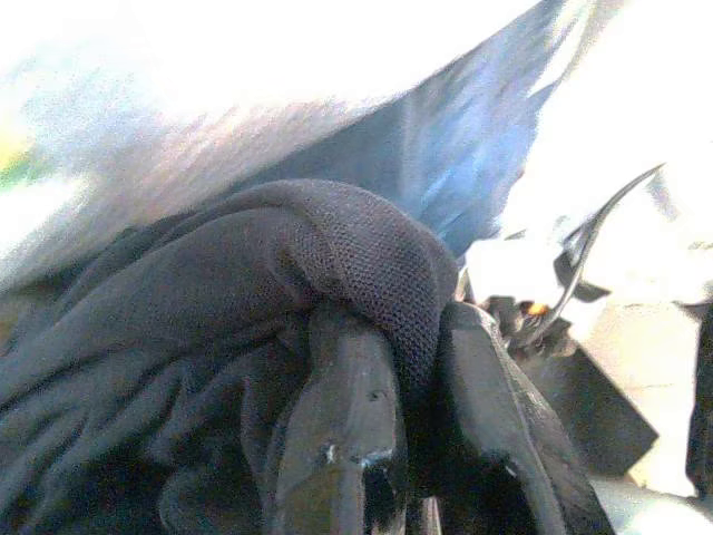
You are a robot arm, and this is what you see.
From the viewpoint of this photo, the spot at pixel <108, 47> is 15 centimetres away.
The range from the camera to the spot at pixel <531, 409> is 6 centimetres.
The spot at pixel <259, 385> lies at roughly 9 centimetres from the camera.
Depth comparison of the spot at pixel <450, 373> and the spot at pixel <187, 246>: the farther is the spot at pixel <187, 246>.
